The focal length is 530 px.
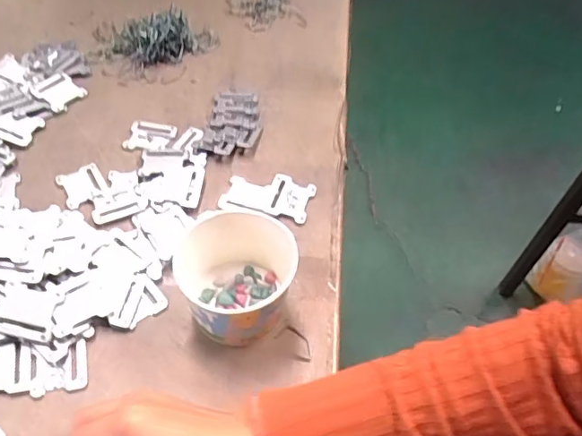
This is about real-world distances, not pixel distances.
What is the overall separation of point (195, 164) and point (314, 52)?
277 mm

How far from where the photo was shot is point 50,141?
57.1 centimetres

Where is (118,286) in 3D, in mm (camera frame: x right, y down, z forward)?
(-151, 61, 450)

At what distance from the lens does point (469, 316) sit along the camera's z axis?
156.0 cm

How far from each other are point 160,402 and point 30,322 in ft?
0.513

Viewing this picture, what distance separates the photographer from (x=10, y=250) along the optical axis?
0.435 metres

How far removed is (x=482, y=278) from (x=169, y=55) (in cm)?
124.2

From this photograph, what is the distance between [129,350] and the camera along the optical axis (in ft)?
1.385

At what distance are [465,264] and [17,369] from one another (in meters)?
1.415

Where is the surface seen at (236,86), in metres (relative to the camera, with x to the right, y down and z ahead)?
(-0.067, -0.156, 0.641)

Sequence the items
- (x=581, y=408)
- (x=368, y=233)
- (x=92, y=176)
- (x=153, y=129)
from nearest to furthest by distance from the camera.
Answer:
(x=581, y=408)
(x=92, y=176)
(x=153, y=129)
(x=368, y=233)

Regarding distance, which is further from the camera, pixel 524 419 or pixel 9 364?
pixel 9 364

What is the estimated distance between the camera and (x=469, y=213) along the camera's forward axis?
1681 millimetres

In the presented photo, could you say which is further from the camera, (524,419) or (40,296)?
(40,296)

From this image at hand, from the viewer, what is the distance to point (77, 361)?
16.17 inches

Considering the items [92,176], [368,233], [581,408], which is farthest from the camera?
[368,233]

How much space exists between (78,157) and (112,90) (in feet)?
0.373

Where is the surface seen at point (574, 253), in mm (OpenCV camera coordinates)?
(707, 93, 1372)

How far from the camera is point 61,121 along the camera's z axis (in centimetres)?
59.1

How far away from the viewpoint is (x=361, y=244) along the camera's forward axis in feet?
5.253

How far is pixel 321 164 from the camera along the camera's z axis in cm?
56.9

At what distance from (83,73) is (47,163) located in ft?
0.478
